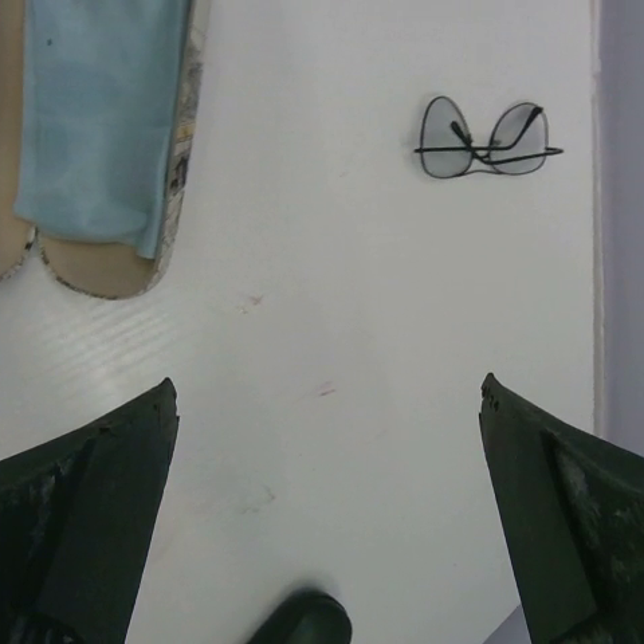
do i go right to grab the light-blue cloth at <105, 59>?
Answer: no
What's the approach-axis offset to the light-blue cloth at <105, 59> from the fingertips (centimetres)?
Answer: Still 14.1 centimetres.
